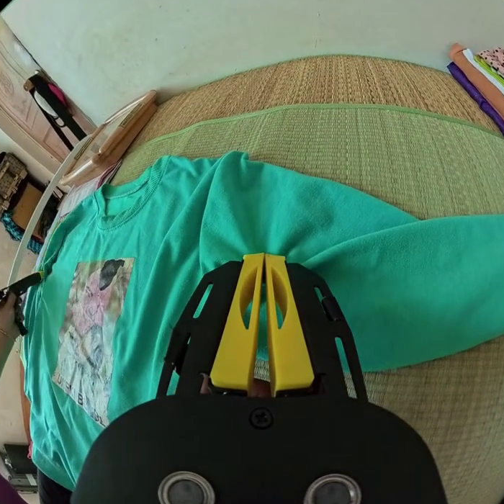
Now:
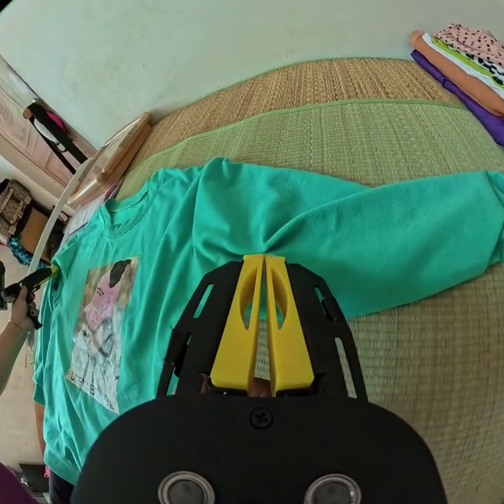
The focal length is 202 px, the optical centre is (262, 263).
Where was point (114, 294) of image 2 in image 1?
[105, 299]
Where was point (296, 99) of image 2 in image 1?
[327, 94]
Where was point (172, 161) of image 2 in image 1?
[178, 148]
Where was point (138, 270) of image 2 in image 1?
[132, 275]
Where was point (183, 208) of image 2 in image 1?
[189, 209]
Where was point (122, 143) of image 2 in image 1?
[123, 122]
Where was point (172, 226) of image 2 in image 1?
[174, 230]
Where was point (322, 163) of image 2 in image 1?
[360, 176]
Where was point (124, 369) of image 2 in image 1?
[116, 390]
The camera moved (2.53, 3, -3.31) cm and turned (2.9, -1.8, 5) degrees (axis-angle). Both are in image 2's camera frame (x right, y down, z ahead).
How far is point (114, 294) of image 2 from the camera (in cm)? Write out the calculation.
Same point in image 1: (105, 299)
Lens distortion: too large to triangulate
Depth by eye ≈ 25.4 cm
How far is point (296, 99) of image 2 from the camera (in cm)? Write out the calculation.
Same point in image 1: (327, 94)
Lens distortion: too large to triangulate
Depth by eye ≈ 28.1 cm
